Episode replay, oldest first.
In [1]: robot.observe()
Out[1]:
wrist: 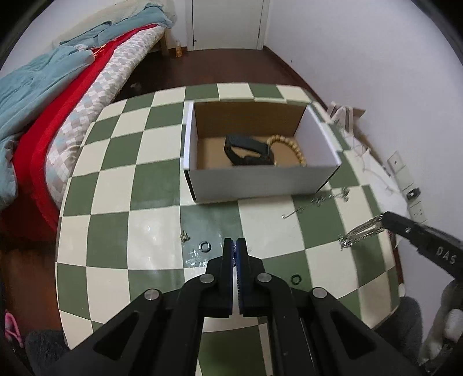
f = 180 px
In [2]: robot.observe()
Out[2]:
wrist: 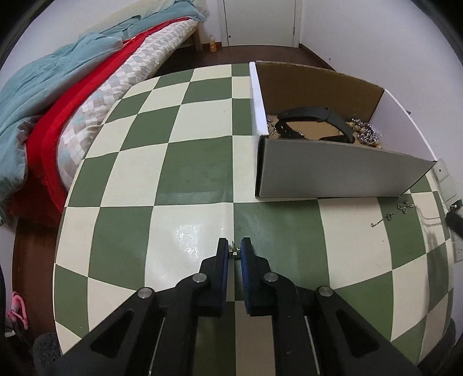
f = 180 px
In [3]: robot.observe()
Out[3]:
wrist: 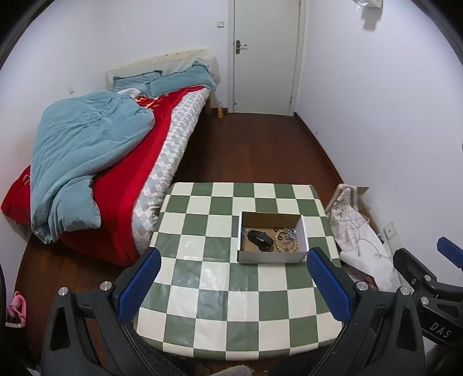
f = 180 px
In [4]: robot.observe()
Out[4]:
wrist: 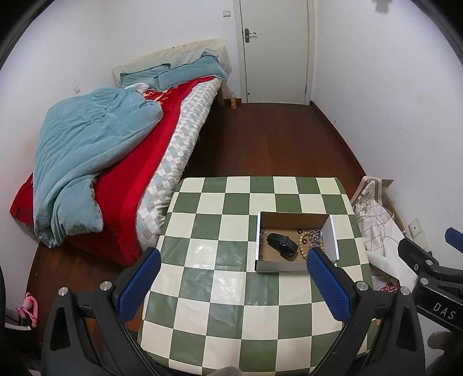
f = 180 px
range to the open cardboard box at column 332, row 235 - 35.7cm.
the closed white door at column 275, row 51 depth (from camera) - 156.8cm.
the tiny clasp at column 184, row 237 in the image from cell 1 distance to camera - 20.6cm.
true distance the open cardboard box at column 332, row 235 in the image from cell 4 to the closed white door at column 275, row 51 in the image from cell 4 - 221.2cm.
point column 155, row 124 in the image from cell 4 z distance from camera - 79.7cm.
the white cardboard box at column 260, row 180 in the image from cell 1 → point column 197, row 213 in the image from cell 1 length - 9.0cm.
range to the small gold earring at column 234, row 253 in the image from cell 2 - 13.2cm.
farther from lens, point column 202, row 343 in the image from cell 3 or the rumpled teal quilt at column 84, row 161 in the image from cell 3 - The rumpled teal quilt at column 84, row 161 in the image from cell 3.
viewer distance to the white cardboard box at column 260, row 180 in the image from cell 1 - 19.9cm.
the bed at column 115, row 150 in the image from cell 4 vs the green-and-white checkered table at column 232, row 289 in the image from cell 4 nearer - The green-and-white checkered table.
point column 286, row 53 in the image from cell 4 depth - 156.2cm.
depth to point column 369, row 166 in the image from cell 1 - 62.0cm.
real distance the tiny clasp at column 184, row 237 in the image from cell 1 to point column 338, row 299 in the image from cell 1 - 22.2cm.
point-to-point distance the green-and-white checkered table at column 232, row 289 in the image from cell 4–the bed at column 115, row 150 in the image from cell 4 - 66.6cm.
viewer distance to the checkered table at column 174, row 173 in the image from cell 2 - 17.2cm.
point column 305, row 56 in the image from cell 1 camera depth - 104.6cm.
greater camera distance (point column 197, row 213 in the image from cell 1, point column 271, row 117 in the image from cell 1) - Point column 271, row 117 in the image from cell 1.
